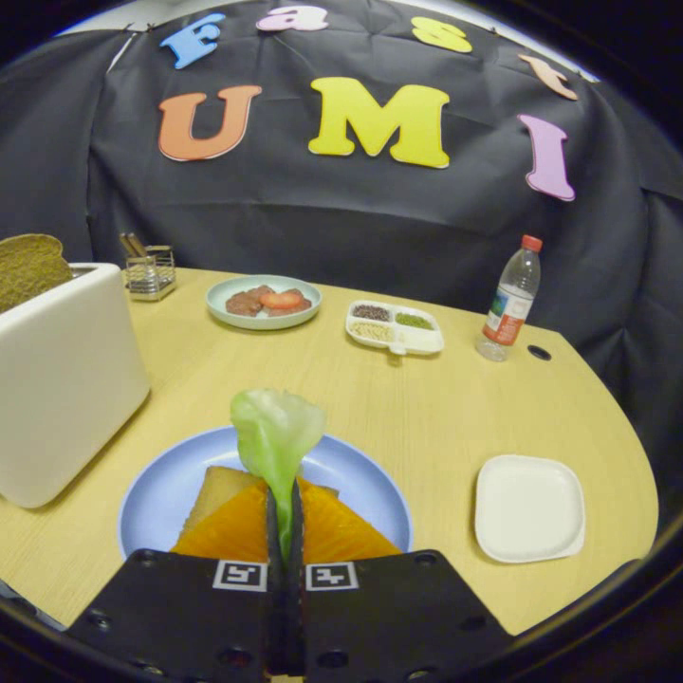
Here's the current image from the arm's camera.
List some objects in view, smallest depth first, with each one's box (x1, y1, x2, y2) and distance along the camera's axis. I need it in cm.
1. blue plate: [119, 426, 413, 557], 17.5 cm
2. bread slice: [180, 466, 338, 537], 18.2 cm
3. clear plastic bottle: [475, 235, 543, 361], 36.8 cm
4. white divided dish: [345, 300, 444, 355], 45.4 cm
5. red meat slice: [226, 286, 273, 317], 52.6 cm
6. metal wire basket: [124, 246, 176, 301], 53.9 cm

